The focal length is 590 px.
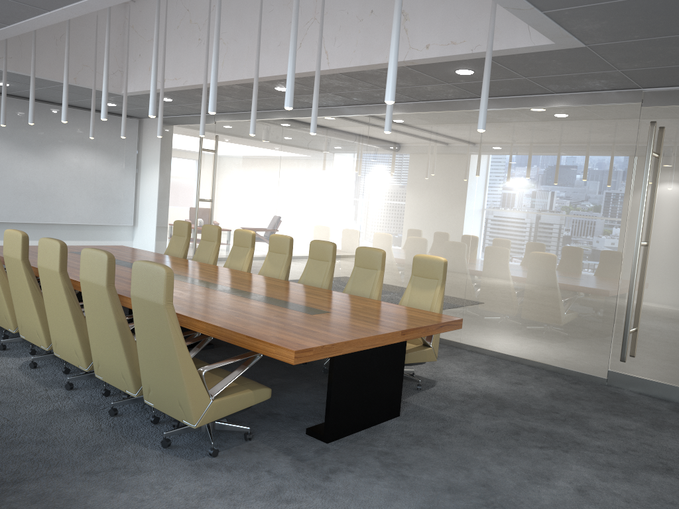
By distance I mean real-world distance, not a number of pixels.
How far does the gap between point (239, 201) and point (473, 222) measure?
5.08m

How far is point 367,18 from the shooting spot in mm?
6640

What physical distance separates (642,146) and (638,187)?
1.56ft

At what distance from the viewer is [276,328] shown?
4.63 m

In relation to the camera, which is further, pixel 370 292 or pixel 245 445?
pixel 370 292

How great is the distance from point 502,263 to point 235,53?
15.4ft

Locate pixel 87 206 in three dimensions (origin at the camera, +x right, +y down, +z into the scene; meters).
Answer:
(-5.58, -1.07, 13.04)

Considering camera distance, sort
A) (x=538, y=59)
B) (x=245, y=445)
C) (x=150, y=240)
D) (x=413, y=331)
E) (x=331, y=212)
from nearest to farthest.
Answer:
(x=245, y=445) → (x=413, y=331) → (x=538, y=59) → (x=331, y=212) → (x=150, y=240)

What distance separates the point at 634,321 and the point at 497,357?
1809 millimetres

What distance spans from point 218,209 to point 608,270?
7587 millimetres

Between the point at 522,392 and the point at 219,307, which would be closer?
the point at 219,307

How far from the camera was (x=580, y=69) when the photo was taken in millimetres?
6143

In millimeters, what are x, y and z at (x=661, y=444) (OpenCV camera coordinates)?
(2891, 1706, 5281)

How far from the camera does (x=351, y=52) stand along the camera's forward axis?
680cm

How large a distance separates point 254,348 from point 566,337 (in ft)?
15.3

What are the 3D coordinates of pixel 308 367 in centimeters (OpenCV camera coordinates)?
(-36, 130, 678)

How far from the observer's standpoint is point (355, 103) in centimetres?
936

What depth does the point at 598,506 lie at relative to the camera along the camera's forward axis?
4031 mm

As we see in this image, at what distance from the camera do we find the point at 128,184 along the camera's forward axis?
13705 millimetres

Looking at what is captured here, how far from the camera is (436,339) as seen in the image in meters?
6.44

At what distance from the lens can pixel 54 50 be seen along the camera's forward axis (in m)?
9.28

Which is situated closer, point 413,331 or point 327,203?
point 413,331

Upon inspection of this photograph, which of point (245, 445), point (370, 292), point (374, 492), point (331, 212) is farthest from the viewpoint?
point (331, 212)
